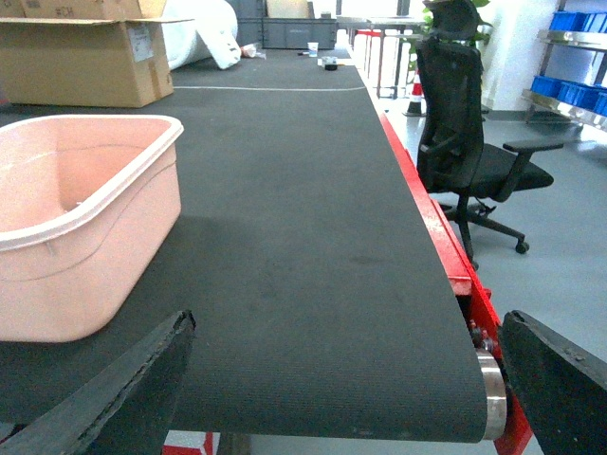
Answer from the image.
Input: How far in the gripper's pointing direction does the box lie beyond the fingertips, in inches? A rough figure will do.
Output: Around 8 inches.
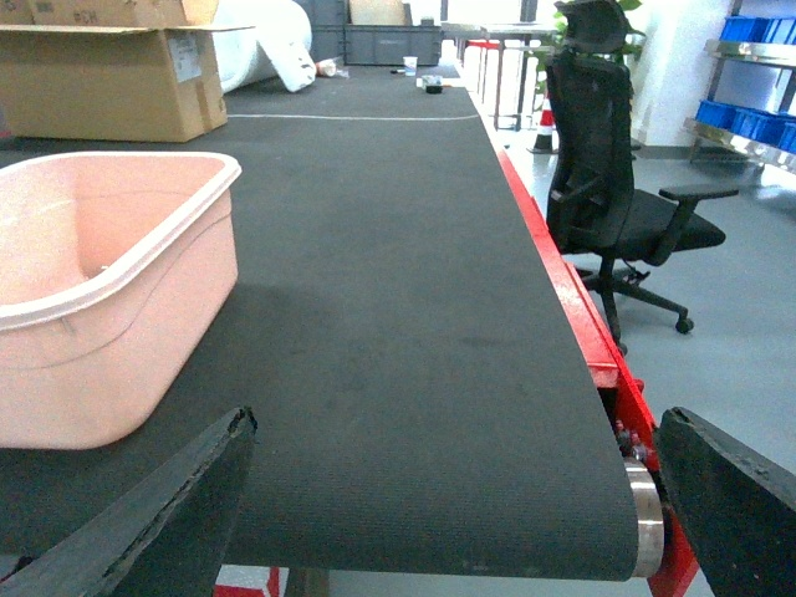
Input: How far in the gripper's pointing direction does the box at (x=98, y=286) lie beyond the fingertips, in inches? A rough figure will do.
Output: Around 7 inches.
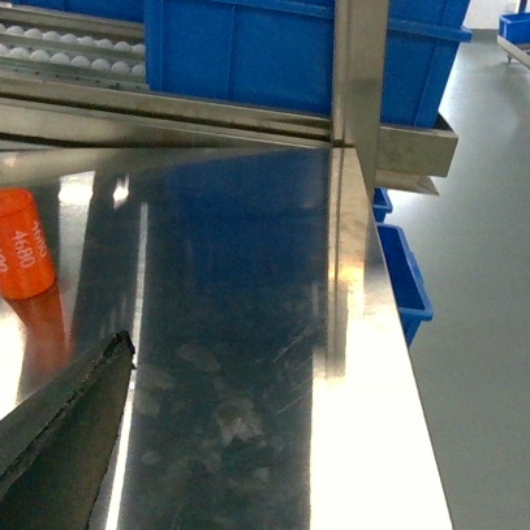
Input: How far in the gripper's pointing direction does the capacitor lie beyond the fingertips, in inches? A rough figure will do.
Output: Around 11 inches.
